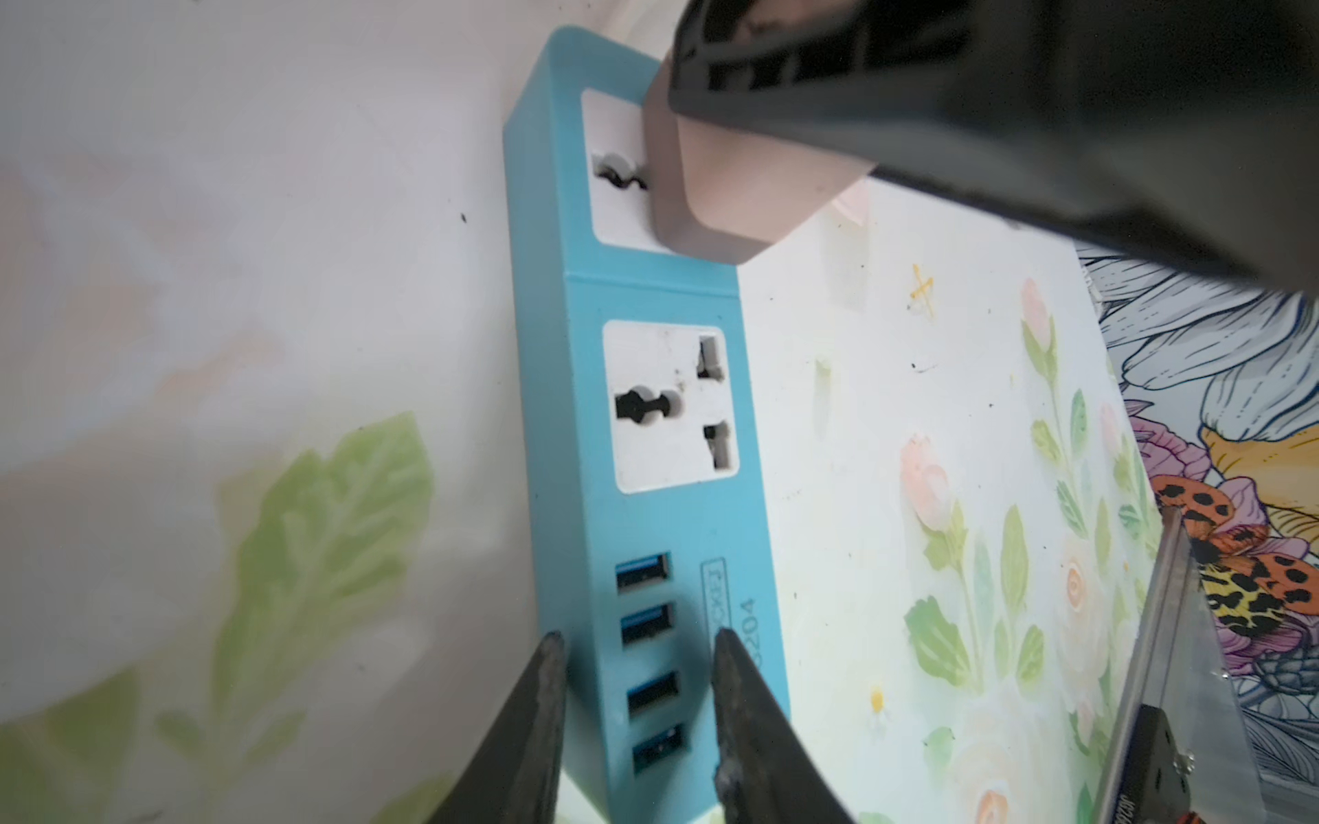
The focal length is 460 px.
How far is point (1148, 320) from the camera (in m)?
0.40
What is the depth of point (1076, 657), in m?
0.27
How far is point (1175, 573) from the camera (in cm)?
38.6
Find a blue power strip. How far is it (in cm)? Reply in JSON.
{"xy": [643, 465], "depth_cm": 9.6}
